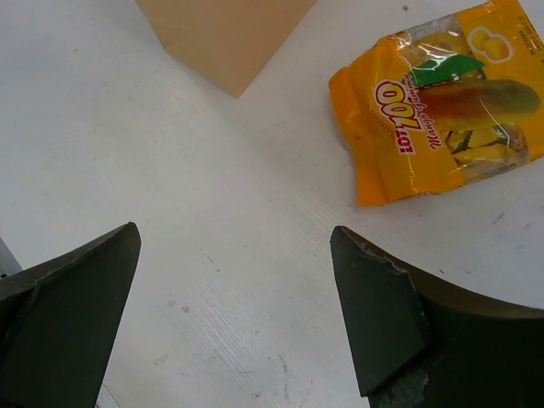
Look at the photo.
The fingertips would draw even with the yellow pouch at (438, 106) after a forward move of 15.4 cm.
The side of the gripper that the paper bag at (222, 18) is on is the left.
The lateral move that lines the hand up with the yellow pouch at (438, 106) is 15.6 cm right.
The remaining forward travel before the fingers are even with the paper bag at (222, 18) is 20.5 cm.
